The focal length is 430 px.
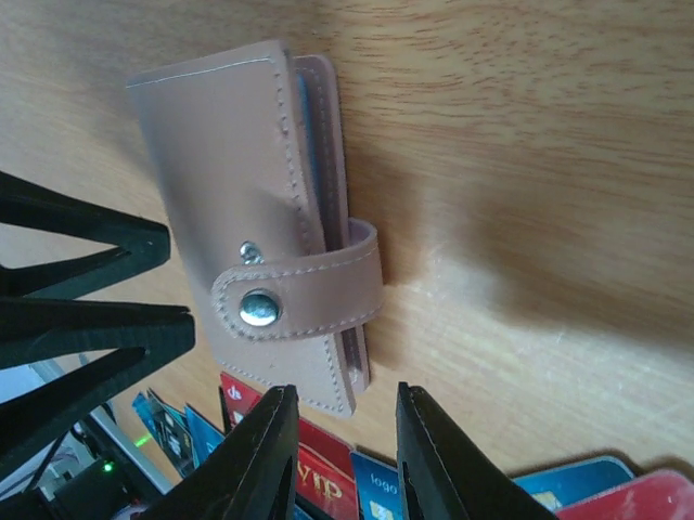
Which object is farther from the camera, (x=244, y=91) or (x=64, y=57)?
(x=64, y=57)

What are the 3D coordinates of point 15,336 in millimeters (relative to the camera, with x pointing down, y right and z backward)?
(18, -76, -97)

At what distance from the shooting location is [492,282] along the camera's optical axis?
0.10m

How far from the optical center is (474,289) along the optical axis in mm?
103

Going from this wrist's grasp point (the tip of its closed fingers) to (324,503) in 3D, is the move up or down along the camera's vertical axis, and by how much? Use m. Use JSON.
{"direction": "down", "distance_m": 0.081}

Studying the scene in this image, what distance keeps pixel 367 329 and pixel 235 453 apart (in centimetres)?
7.4

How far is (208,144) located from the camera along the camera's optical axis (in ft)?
0.37

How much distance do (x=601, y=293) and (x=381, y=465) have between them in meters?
0.11

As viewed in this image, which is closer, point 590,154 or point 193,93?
point 590,154

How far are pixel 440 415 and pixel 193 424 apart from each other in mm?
246

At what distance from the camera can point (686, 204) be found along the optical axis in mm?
70

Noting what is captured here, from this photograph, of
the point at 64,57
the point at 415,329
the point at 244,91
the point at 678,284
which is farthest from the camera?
the point at 64,57

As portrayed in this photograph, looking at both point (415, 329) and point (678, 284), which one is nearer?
point (678, 284)

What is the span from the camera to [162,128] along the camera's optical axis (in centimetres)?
12.7

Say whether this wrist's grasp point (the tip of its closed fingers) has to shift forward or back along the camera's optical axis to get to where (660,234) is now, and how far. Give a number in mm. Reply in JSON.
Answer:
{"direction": "back", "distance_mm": 21}

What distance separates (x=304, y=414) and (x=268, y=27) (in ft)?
0.48

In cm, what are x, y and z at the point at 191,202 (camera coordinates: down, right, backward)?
(-1.7, -4.7, -13.2)

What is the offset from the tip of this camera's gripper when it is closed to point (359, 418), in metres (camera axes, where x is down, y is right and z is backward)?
(0.025, 0.005, -0.060)

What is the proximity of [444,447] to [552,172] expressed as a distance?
0.177 ft

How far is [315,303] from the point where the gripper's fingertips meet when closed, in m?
0.03

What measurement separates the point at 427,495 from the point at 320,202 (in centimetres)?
7.2

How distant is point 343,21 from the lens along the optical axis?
95 mm

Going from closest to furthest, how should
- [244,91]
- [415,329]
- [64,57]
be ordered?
[244,91] → [415,329] → [64,57]

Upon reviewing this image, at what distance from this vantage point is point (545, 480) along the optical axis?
110 millimetres

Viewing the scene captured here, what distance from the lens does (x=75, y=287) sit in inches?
6.19

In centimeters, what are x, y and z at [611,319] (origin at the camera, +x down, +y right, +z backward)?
(1.3, 5.4, -8.5)

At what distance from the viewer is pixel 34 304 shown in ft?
0.34
